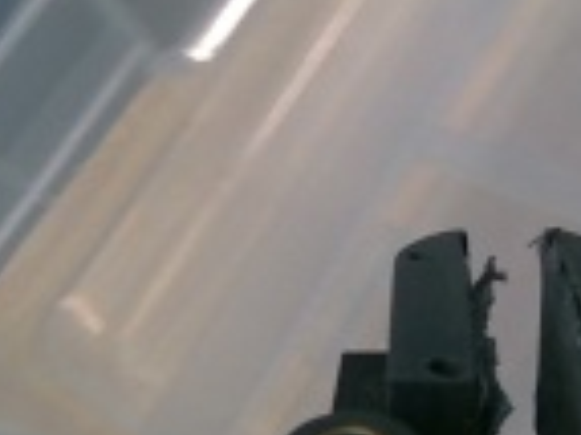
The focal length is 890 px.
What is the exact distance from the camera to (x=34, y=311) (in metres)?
0.50

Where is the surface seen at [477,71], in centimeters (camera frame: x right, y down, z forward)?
(9.0, -7.0, 41.8)

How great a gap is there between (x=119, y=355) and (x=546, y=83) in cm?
24.6

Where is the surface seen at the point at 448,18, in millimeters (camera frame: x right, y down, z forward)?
(81, -101, 445)

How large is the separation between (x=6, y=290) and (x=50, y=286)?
3.4cm

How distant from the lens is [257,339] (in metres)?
0.41

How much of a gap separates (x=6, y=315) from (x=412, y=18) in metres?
0.28

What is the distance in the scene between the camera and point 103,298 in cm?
47.9

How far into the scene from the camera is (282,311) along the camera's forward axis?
0.41 meters

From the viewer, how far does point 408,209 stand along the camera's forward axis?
0.40 m

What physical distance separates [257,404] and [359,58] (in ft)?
0.61

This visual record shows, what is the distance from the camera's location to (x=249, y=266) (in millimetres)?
435

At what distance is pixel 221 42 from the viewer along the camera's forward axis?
0.53 metres

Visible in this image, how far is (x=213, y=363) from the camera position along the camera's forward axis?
16.50 inches

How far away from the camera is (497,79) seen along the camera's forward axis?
40.9 centimetres

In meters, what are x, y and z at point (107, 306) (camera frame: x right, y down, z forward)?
(-0.092, 0.047, 0.474)
